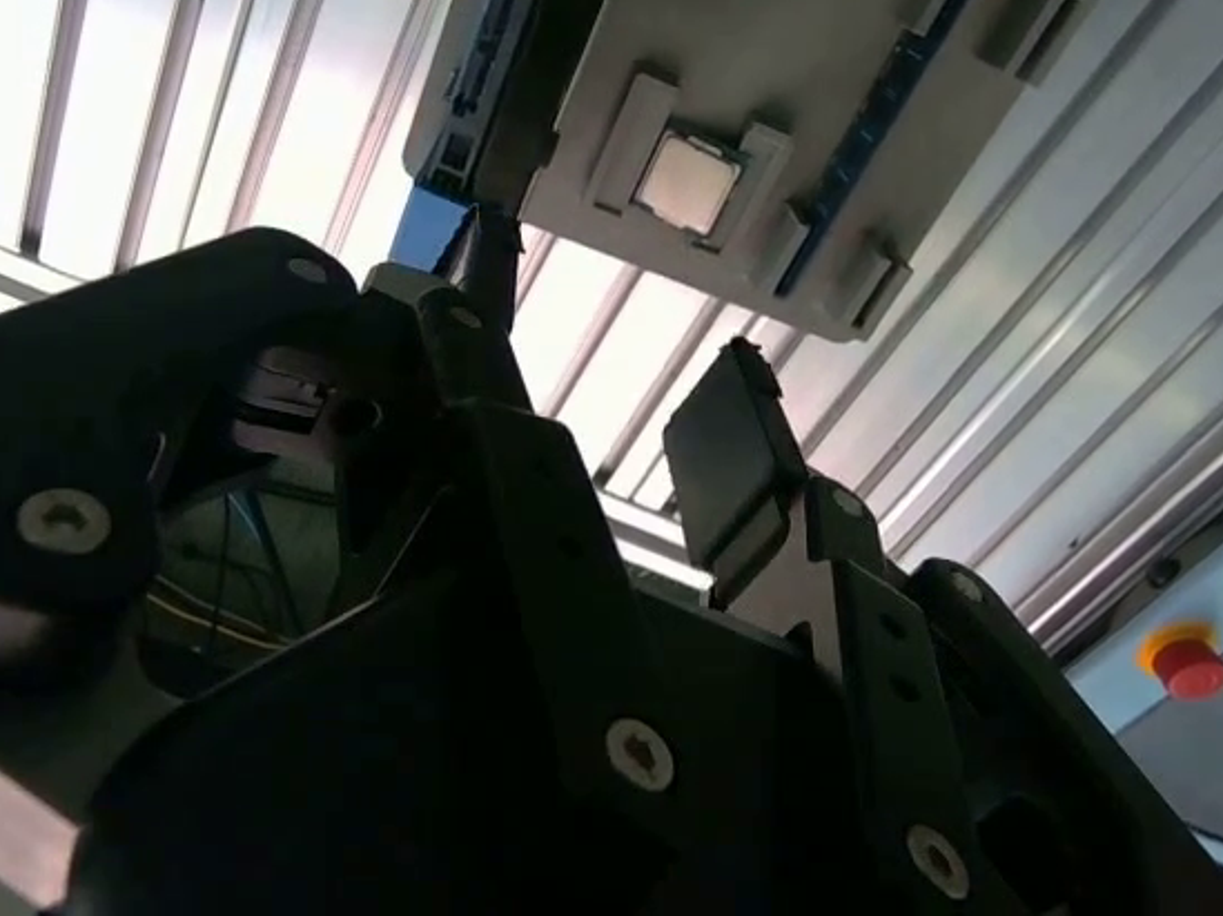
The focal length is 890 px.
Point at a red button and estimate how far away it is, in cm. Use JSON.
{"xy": [1192, 671], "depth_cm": 41.6}
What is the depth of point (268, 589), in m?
1.61
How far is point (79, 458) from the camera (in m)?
0.07
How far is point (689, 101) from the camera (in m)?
0.33
